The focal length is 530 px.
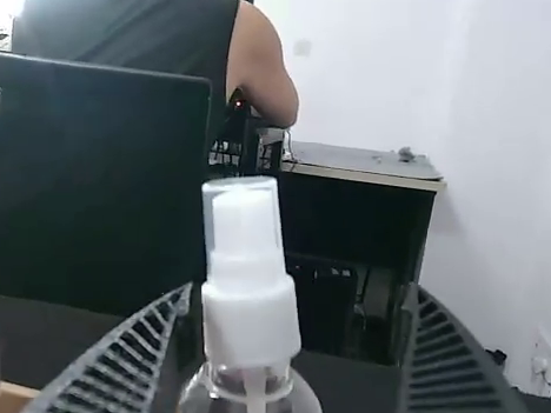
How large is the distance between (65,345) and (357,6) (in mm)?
1765

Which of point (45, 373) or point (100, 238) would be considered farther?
point (100, 238)

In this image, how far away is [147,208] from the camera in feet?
2.305

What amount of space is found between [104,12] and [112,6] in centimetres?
1.5

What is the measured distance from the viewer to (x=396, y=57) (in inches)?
74.97

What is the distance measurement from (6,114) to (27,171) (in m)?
0.072

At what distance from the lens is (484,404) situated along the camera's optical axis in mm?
90

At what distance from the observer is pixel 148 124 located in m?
0.661

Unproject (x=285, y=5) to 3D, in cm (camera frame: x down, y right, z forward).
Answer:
(-71.7, 3.5, 190.9)

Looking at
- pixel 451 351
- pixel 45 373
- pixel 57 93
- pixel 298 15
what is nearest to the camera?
pixel 451 351

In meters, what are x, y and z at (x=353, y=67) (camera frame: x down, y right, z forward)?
(-0.497, 0.279, 1.925)

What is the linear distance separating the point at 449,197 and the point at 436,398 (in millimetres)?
1793

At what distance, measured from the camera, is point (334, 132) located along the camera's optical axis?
198.2 centimetres

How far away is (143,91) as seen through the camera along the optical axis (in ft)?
2.115

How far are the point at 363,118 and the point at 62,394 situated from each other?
1934 mm

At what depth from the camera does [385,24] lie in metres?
1.883

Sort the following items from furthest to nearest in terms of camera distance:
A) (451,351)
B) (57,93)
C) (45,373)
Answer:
(57,93)
(45,373)
(451,351)

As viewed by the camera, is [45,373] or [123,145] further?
[123,145]

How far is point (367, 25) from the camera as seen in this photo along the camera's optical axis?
6.204ft

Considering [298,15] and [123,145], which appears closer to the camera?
[123,145]

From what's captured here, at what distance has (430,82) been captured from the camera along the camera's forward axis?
75.17 inches

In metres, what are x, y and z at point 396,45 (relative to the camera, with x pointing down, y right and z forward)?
(-0.565, 0.421, 1.896)

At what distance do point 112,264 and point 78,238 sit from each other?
0.190 feet
